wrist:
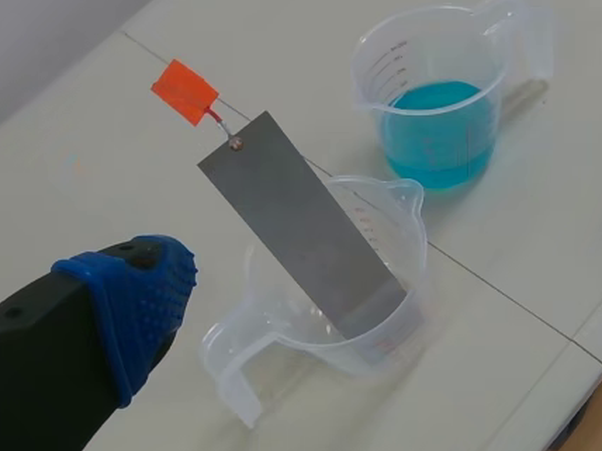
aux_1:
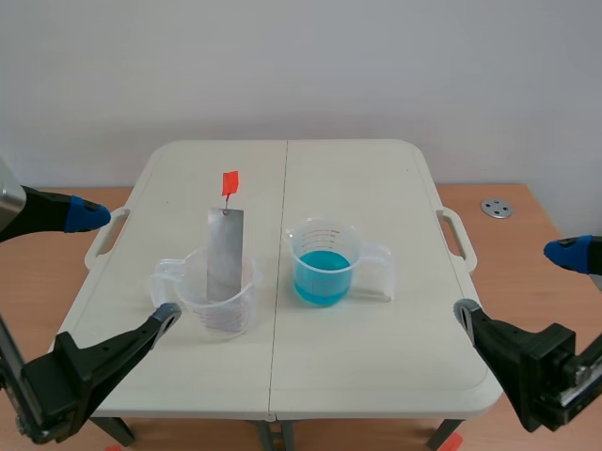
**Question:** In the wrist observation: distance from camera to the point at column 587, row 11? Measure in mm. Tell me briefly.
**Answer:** It's 410 millimetres away.

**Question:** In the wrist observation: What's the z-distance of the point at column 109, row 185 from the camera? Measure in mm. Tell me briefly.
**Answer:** Maybe 478 millimetres.

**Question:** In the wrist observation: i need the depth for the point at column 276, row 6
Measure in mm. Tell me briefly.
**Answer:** It's 533 millimetres away.

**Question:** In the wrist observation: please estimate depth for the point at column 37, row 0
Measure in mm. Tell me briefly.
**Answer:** Its depth is about 661 millimetres.

